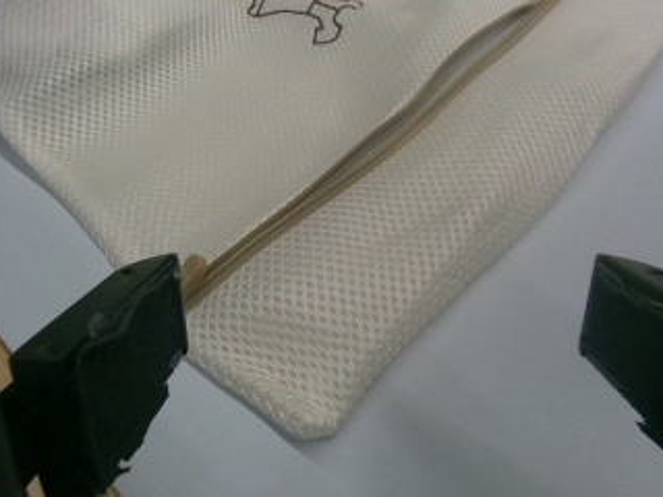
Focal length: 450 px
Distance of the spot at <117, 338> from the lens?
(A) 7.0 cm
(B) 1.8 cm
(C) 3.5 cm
A
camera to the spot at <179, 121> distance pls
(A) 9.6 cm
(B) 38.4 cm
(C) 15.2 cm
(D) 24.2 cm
D
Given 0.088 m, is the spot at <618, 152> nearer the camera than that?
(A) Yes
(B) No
B
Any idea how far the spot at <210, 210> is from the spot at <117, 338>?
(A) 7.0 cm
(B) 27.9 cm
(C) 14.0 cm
C
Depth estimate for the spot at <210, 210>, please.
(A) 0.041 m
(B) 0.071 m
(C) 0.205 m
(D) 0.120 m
C
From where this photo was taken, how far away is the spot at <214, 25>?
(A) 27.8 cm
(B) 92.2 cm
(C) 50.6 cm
A
